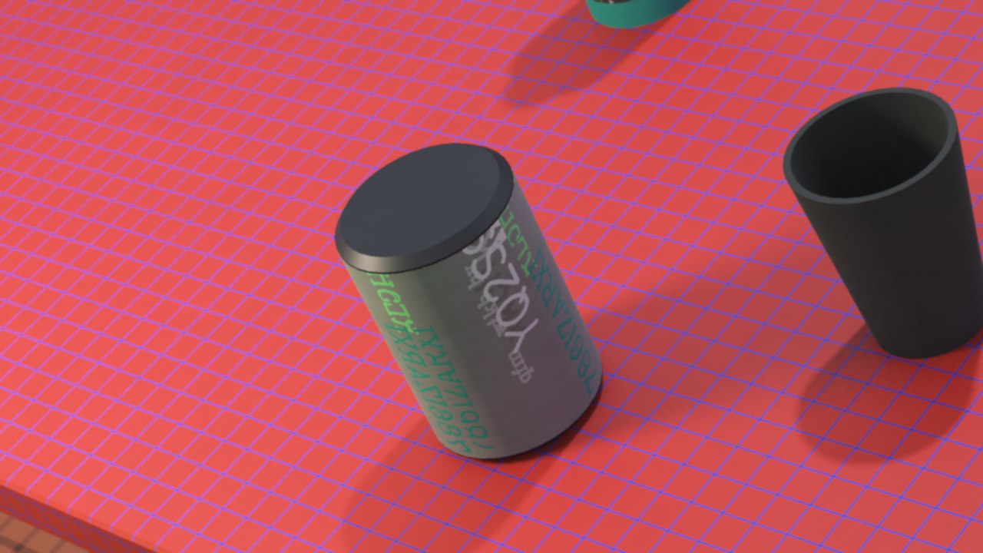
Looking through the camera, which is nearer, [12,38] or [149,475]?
[149,475]

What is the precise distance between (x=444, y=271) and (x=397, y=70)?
334 mm

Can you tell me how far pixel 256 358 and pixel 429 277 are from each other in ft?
0.649

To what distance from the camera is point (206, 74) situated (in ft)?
4.379

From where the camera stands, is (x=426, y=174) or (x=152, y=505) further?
(x=152, y=505)

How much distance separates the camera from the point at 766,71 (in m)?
1.149

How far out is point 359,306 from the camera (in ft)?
3.705

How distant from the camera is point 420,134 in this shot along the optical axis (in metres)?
1.216

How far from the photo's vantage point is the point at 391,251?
0.955m

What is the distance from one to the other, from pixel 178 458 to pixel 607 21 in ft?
1.001

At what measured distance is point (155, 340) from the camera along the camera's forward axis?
116.8 cm

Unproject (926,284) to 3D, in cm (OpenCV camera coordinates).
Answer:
(16.1, 0.3, 94.0)

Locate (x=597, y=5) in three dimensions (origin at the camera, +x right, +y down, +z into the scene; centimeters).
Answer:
(5.1, -13.0, 122.0)

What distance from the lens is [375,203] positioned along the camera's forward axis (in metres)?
0.983

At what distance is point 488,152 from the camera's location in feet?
3.219

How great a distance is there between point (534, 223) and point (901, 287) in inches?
5.64

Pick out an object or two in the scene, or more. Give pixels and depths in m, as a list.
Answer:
- can [470,300]: 0.961 m
